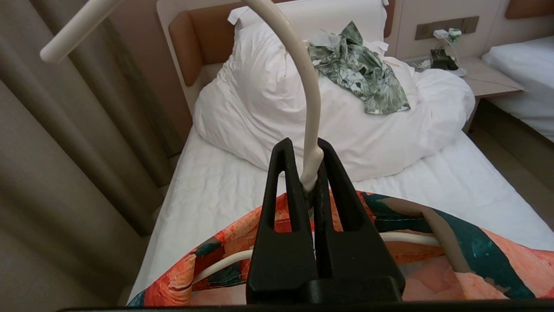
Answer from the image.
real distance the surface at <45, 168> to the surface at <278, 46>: 89.4 cm.
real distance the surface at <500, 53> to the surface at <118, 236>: 236.7 cm.
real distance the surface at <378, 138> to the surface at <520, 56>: 140.3 cm.
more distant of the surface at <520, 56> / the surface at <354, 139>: The surface at <520, 56>.
